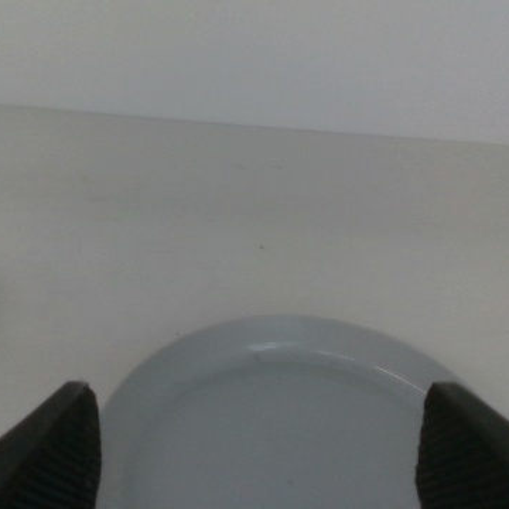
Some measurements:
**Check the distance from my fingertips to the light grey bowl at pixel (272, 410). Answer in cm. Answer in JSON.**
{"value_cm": 19.5}

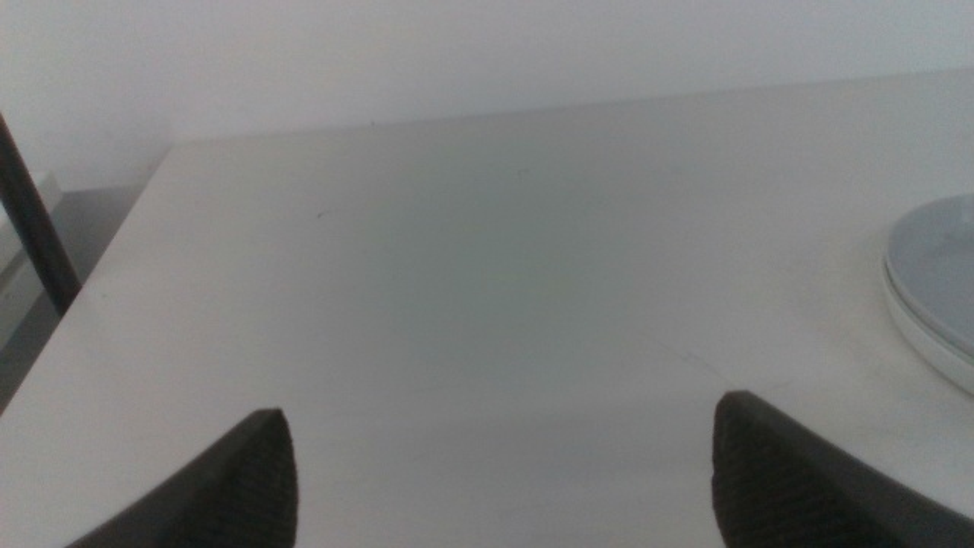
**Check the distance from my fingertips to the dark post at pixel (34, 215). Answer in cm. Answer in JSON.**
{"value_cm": 40.4}

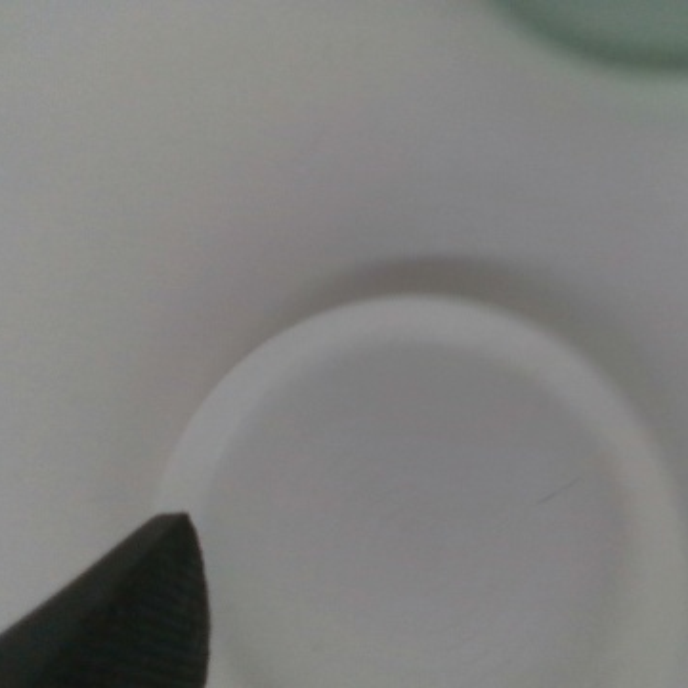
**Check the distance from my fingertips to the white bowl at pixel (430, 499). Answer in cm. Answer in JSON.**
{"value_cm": 20.1}

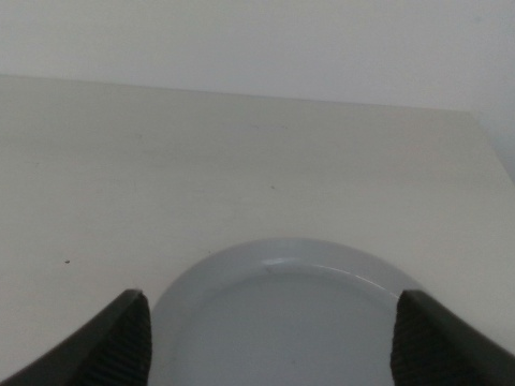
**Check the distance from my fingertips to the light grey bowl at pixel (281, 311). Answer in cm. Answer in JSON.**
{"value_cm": 19.6}

